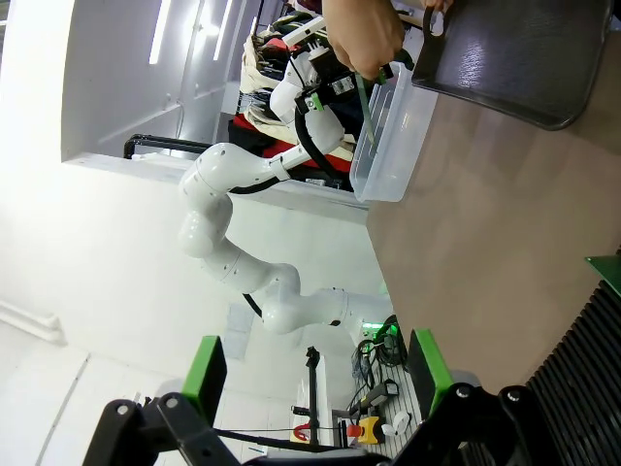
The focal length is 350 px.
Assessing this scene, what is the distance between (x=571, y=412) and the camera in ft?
0.72

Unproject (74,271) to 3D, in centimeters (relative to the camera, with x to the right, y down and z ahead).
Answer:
(-188.2, 23.1, 231.2)

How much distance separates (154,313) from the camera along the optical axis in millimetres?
2515

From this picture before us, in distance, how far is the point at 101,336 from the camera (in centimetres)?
268.1

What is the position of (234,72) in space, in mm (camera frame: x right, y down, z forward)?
(-1524, -3297, 6148)

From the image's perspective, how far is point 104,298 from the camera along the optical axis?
2.45m

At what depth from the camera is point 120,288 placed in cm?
240.1

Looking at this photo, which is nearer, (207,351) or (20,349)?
(207,351)

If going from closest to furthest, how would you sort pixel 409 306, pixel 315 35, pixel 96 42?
1. pixel 315 35
2. pixel 409 306
3. pixel 96 42

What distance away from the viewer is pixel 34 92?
5.107 ft

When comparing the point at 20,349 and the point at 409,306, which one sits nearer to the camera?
the point at 409,306

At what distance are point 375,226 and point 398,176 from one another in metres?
0.24

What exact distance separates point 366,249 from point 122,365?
8.279 feet

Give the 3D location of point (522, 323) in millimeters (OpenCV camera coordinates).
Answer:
(239, 93, 343)

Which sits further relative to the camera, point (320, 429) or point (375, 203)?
point (320, 429)

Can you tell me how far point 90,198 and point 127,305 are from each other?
0.92 meters

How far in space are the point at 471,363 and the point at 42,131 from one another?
252.6 centimetres

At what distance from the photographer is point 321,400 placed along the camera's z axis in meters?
1.28

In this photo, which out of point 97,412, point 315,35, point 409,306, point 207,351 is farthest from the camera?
point 97,412

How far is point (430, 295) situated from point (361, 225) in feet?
5.04

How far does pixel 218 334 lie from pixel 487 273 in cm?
248.2

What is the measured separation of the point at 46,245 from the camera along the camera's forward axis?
7.163 ft

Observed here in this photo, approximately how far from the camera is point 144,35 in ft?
7.80
